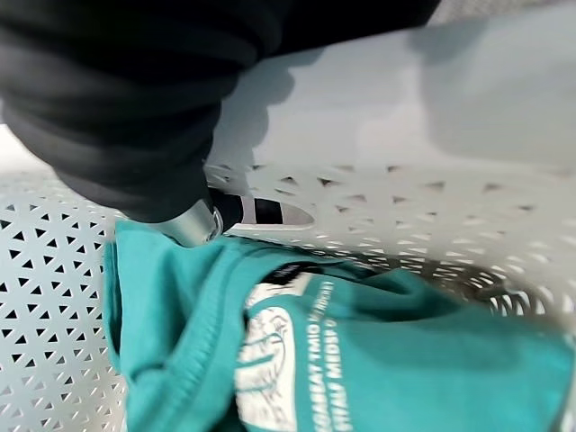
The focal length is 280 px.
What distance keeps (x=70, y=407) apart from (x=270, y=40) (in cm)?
26.6

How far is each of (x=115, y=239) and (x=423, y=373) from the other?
197mm

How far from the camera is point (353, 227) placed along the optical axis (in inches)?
3.99

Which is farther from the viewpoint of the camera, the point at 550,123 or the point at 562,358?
the point at 562,358

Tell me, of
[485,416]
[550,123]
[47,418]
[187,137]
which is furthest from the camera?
[47,418]

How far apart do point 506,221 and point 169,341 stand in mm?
150

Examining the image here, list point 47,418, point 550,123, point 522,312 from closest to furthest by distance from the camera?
point 550,123, point 522,312, point 47,418

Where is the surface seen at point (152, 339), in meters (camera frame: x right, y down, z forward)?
(-0.063, 0.058, 0.148)

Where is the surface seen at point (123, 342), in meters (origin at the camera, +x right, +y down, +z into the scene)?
(-0.083, 0.063, 0.156)

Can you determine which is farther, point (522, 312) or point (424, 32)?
point (522, 312)

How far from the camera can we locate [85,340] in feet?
0.666

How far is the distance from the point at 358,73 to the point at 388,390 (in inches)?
3.91

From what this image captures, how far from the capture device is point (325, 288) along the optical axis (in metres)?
0.128

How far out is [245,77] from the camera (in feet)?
0.205

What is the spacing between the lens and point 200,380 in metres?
0.134

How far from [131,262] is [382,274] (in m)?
0.140

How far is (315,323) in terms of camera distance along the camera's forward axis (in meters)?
0.116

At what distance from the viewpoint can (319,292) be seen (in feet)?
0.418

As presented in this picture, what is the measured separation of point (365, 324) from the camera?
0.375ft

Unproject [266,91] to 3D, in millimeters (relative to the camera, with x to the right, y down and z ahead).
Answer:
(-1, -30, 61)

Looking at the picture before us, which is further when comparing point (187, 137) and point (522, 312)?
point (522, 312)

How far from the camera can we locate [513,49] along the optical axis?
38 millimetres
